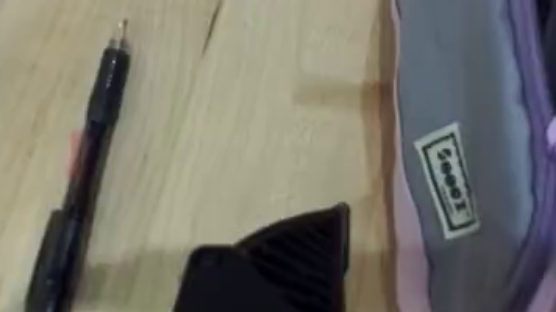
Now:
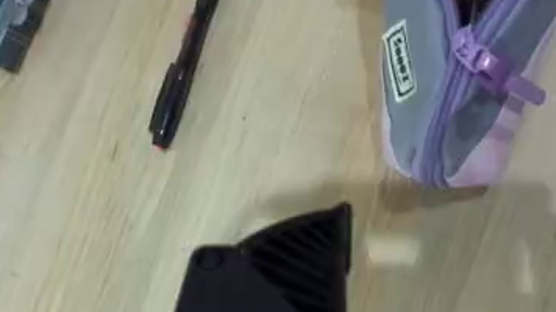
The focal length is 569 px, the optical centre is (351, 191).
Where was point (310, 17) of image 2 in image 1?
[260, 123]
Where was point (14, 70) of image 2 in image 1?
out of view
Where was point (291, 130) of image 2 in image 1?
hidden
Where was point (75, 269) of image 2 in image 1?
out of view
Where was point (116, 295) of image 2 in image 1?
out of view
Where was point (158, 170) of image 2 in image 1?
out of view
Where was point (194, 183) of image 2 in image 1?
out of view
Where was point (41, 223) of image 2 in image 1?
out of view
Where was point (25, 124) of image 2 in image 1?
out of view
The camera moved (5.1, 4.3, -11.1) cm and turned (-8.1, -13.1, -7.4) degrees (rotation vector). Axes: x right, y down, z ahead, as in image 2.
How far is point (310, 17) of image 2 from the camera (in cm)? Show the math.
Match in image 1: (260, 123)
Lens distortion: small
Without the rotation = (260, 123) rotated by (8.1, 13.1, 7.4) degrees = (405, 37)
Shift in x = 405 - 310 = 95 px
Pixels from centre = 405 - 351 = 54 px
Depth = (focal length × move right - pixels from centre × move ahead) / shift = (569 × 5.1 - 54 × (-11.1)) / 95 = (2901.9 - (-599.4)) / 95 = 3501.3 / 95 = 36.9 cm
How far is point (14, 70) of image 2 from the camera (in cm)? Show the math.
Match in image 1: out of view, so can't triangulate
Depth ≈ 37.5 cm
